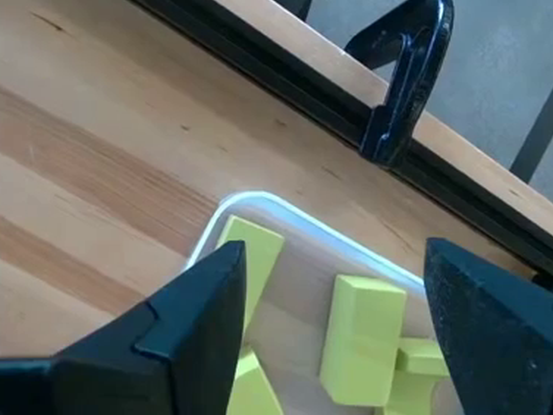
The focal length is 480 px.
**Question:** The light green block at pixel (368, 301): left or right of the hand? Answer in JSON.
**Answer:** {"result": "right"}

**Question:** Looking through the gripper camera, what's the vertical distance between the gripper's aim line and the light green block at pixel (368, 301)? Use meters. Answer in JSON. Count down as positive.
**Answer:** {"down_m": 0.093}

